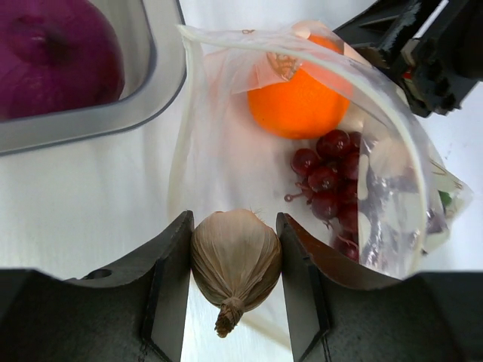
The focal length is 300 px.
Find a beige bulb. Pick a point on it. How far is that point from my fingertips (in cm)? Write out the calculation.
Where the fingertips would meet: at (238, 221), depth ~ 14.9 cm
Beige bulb: at (235, 263), depth ~ 10.9 cm
Forward = object depth - fingertip depth = 10.9 - 14.9 = -4.0 cm
Right of the fingertips ~ -0.1 cm
Down from the fingertips ~ 1.0 cm
Straight-line distance = sqrt(forward**2 + right**2 + down**2) = sqrt((-4.0)**2 + (-0.1)**2 + 1.0**2) = 4.1 cm
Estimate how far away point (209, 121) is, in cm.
23.3
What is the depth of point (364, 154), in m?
0.212
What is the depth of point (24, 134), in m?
0.109
